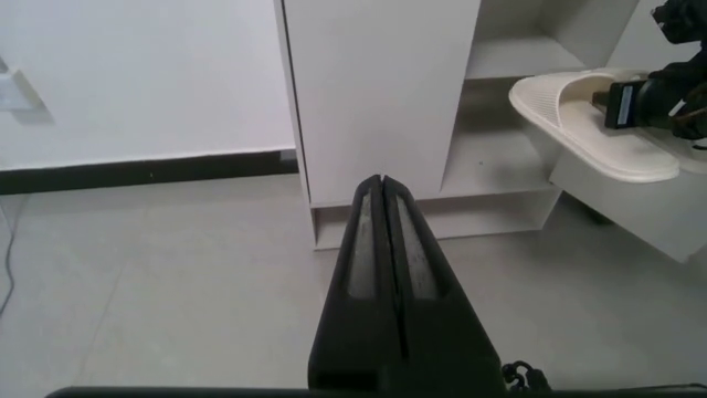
### Is the camera more than 80 cm away from the cream slippers at (598, 122)? Return a boolean.
false

### From the camera, how far is point (272, 332)? Answer in a sentence.
The camera is separated from point (272, 332) by 63.4 cm.

### Estimate how far from the lens point (145, 100) is. Answer in a sentence.
The z-distance from the camera to point (145, 100) is 73.6 cm.

### Can you estimate how far the cream slippers at (598, 122) is from point (145, 100)? Answer in a sentence.
As the crow flies, point (145, 100) to the cream slippers at (598, 122) is 78.4 cm.

